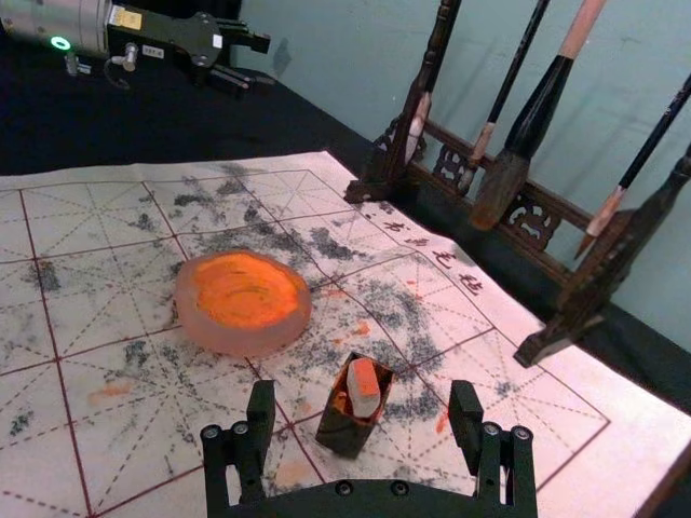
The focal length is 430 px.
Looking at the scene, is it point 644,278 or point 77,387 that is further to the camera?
point 644,278

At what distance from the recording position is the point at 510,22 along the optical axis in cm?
46.6

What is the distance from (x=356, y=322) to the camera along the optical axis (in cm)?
31.6

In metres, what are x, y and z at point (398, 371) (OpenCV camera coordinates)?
(0.038, 0.077, 0.289)

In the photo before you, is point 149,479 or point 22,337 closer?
point 149,479

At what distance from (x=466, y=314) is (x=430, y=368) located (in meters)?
0.076

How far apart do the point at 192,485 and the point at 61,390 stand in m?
0.092

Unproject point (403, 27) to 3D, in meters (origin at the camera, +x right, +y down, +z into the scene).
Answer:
(0.084, -0.321, 0.584)

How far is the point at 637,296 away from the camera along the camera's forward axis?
16.01 inches

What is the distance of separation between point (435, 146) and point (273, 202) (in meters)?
0.238

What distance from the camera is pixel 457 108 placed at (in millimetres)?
538

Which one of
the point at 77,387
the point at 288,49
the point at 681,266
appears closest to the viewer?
the point at 77,387

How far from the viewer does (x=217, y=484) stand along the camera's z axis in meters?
0.122

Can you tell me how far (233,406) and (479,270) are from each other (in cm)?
26.8

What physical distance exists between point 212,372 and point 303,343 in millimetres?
64

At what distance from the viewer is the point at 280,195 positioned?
0.459 metres

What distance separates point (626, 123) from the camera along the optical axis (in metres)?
0.393

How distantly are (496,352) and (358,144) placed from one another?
0.414 meters

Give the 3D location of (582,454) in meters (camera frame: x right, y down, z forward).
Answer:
(0.150, 0.122, 0.263)

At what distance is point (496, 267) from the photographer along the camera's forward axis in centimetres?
42.5

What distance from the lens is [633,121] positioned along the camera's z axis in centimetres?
38.8

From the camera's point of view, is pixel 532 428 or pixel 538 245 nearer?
pixel 532 428

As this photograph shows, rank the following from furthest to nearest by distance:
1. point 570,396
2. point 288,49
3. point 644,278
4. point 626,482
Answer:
point 288,49 > point 644,278 > point 570,396 > point 626,482
